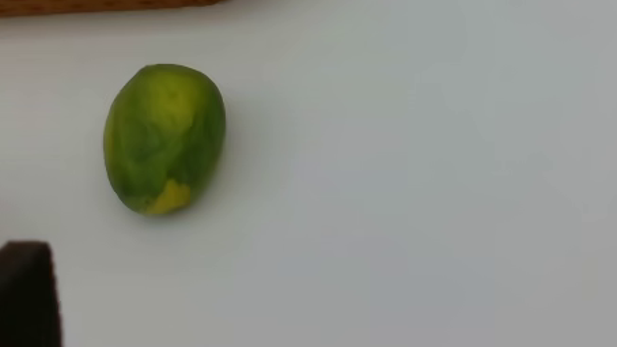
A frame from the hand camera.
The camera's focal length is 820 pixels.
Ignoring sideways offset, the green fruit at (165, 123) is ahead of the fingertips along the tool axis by 0.27 m.
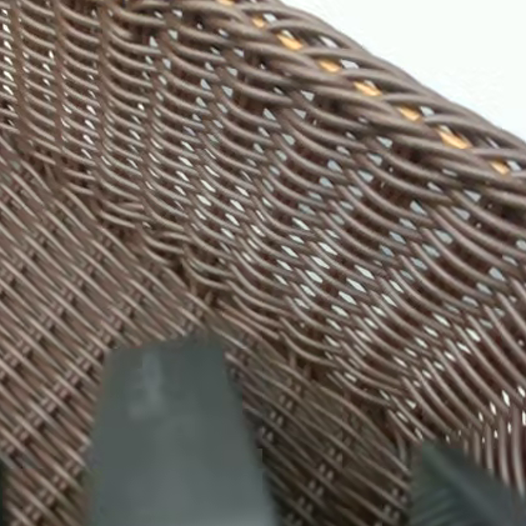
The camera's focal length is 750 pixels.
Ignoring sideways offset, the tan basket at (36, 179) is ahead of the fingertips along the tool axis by 0.16 m.
